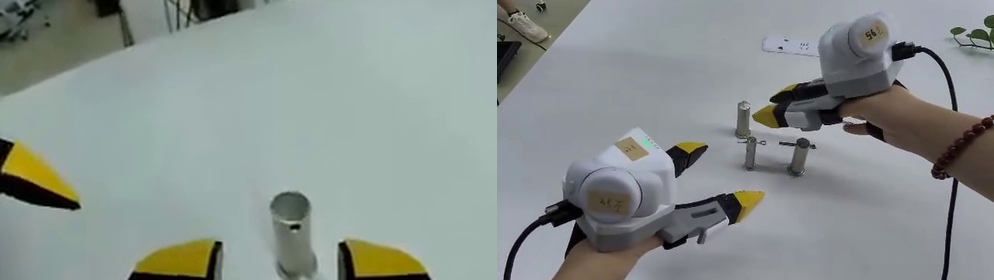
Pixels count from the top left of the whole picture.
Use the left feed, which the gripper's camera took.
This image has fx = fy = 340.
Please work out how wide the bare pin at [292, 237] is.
approximately 1.9 cm

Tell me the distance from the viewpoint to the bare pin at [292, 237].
approximately 15.7 cm

